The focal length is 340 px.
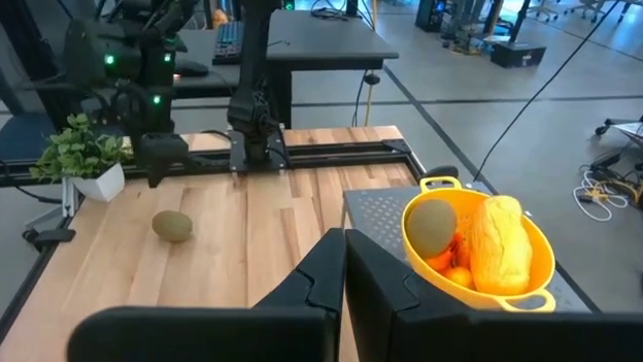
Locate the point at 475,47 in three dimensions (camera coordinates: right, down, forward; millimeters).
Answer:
(2027, -1747, 4416)

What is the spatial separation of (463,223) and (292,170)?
47.0 cm

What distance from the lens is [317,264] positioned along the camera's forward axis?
0.078m

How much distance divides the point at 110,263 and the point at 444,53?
15.311 ft

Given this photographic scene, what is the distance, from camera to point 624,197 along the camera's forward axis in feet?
7.089

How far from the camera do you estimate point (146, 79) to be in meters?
0.446

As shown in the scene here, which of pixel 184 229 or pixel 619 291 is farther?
pixel 619 291

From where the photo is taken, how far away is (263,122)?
0.710 metres

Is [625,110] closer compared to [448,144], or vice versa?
[448,144]

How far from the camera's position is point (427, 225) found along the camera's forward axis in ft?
1.193

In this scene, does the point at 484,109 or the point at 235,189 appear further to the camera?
the point at 484,109

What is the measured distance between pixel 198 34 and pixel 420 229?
137.0 centimetres

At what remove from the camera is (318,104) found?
304.6cm

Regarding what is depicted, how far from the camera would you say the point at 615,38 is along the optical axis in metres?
4.931

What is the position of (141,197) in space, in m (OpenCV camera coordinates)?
(-0.379, 0.035, 0.698)

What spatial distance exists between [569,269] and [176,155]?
1966 millimetres

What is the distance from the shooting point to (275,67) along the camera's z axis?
1038 mm

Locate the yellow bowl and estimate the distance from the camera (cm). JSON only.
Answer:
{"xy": [476, 253], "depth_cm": 34.8}
